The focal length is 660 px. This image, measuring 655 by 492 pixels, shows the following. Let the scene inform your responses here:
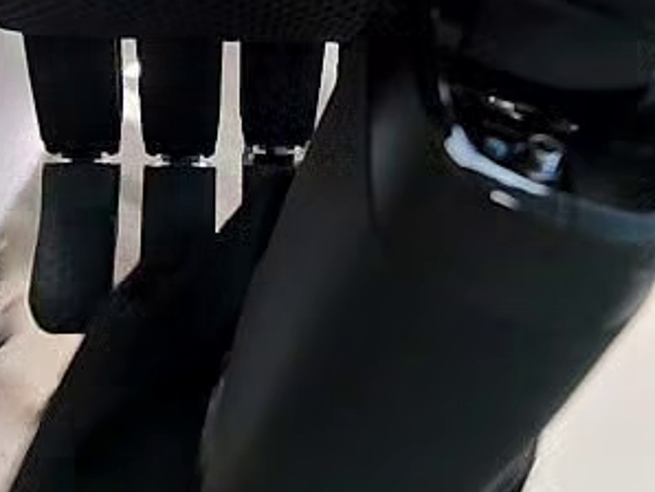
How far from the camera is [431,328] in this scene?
6.7 centimetres

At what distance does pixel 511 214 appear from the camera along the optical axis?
0.06 metres

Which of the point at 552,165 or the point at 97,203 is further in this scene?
the point at 97,203

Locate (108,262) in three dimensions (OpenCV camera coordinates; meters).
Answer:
(-0.052, 0.004, 0.154)

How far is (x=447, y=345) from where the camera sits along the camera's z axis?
0.07m

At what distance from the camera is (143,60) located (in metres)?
0.14

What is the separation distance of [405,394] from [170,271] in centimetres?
7.1

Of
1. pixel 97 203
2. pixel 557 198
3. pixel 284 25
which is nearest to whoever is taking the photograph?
pixel 557 198

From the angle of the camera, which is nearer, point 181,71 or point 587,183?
point 587,183

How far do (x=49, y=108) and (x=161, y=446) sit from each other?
0.261ft

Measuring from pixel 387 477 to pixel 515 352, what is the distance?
0.03m

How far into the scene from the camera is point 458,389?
0.07m

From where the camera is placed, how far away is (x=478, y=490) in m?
0.08

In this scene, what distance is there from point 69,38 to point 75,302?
61mm

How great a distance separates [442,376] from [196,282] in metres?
0.06

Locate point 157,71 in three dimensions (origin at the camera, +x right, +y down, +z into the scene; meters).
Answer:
(-0.036, -0.037, 0.136)

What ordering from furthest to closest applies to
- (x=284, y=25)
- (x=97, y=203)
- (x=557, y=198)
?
(x=97, y=203), (x=284, y=25), (x=557, y=198)

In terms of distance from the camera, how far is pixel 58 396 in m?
0.11

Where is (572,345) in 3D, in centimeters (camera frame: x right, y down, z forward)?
(2.2, 0.9, 6.6)

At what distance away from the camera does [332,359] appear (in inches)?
2.82

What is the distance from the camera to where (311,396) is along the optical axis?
0.248ft

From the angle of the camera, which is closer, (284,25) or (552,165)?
(552,165)
